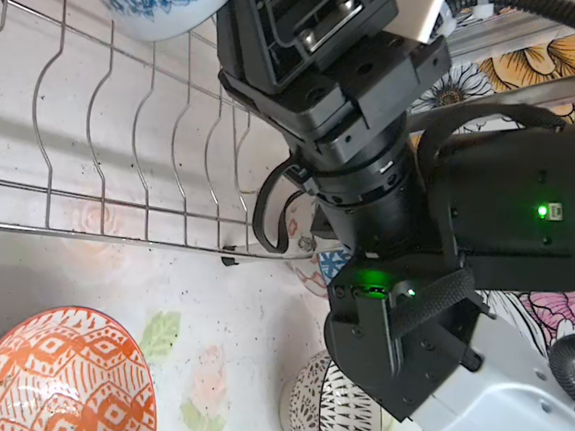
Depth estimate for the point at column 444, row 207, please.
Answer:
26.7 centimetres.
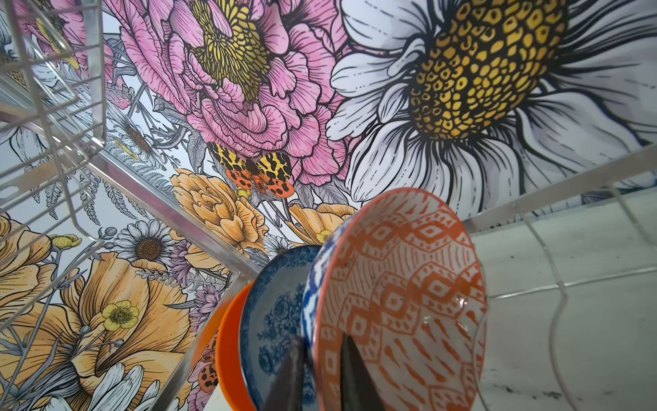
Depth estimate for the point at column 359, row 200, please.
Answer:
30.6 centimetres.
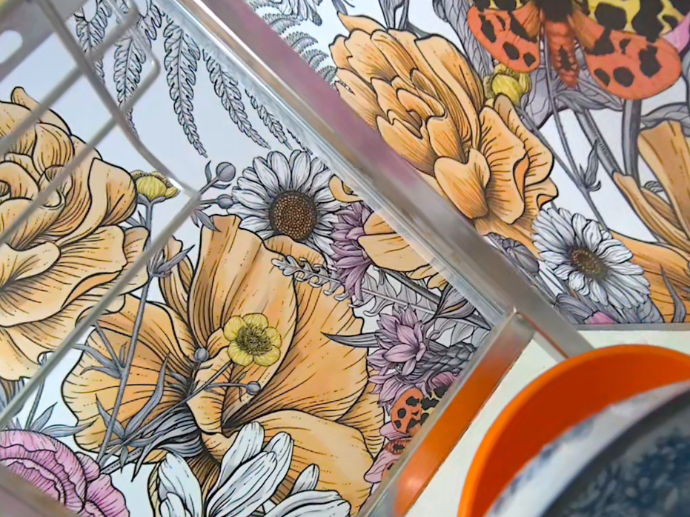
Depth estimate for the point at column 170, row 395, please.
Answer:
58.6 centimetres.
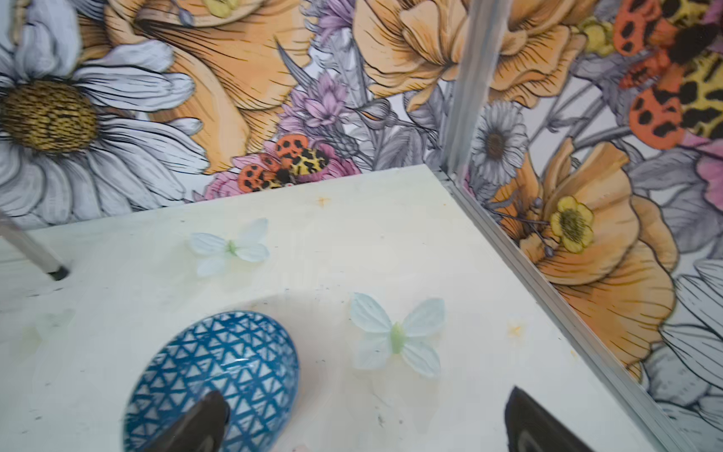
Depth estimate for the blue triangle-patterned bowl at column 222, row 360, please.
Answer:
24.8 centimetres.
